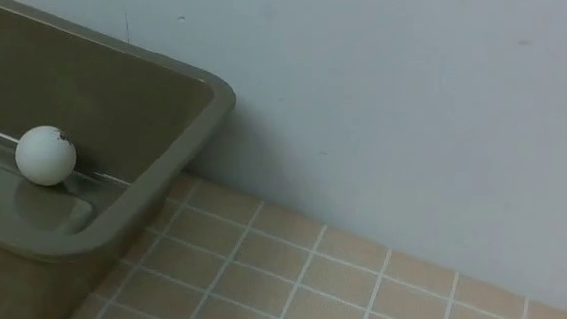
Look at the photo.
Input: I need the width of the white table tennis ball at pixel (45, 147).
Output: That'd be about 3.9 cm.
